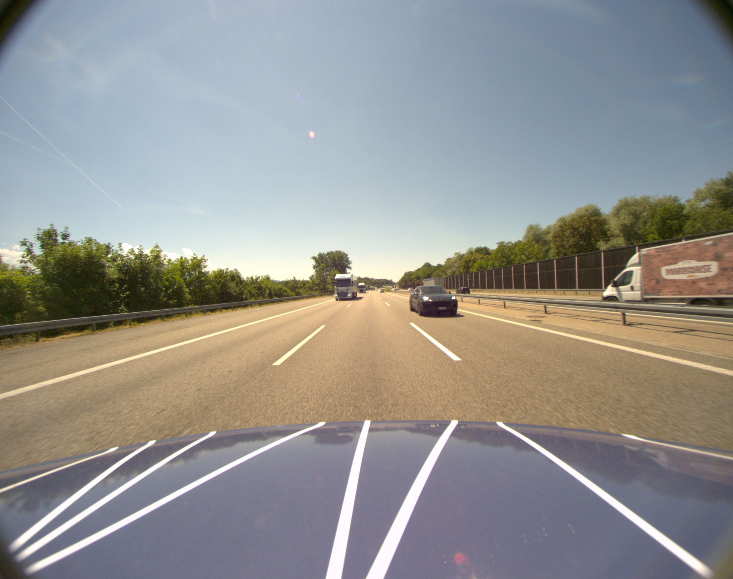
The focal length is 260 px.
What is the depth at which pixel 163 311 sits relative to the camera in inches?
732

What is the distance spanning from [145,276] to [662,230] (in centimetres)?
4623

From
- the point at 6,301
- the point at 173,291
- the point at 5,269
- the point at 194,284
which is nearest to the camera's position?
the point at 6,301

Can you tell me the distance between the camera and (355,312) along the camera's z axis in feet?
59.6

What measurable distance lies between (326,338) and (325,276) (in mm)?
65988

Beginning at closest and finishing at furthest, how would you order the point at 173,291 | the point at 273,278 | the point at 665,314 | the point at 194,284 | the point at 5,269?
1. the point at 665,314
2. the point at 5,269
3. the point at 173,291
4. the point at 194,284
5. the point at 273,278

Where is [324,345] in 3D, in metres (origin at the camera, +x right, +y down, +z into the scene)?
(-1.30, 1.59, 7.69)

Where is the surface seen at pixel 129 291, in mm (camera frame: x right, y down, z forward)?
(-15639, -72, 16891)

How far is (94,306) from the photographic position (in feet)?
45.6

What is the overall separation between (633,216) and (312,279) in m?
66.9

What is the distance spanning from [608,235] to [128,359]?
51.1m

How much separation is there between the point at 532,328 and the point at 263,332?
34.4 feet

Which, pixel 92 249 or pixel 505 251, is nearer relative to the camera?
pixel 92 249

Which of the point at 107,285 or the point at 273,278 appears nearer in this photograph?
the point at 107,285

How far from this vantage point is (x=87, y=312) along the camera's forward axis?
530 inches

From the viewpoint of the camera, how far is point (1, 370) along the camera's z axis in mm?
6196

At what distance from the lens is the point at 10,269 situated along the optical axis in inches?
533

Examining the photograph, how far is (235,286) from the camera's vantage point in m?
29.9

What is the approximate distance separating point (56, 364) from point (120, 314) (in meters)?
10.9

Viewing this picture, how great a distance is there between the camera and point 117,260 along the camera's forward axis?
17.1 m

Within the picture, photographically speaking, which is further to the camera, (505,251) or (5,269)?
(505,251)

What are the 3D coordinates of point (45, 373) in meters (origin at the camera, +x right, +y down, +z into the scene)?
(-7.21, 1.82, 5.76)

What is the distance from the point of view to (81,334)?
12925mm
